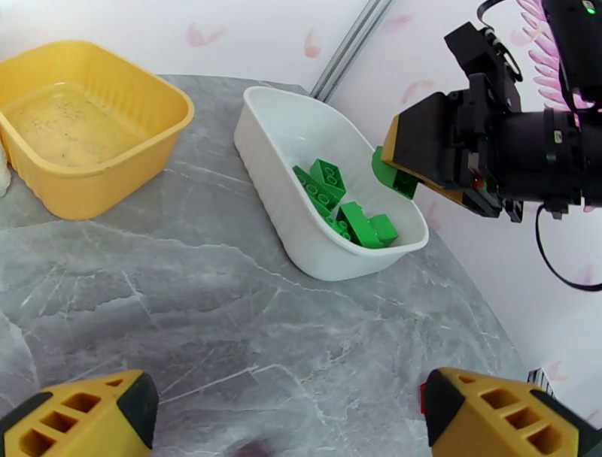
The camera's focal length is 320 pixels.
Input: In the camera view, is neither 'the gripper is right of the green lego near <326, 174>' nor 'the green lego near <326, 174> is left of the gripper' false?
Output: No
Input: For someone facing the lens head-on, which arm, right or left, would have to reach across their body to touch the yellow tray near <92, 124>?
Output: Left
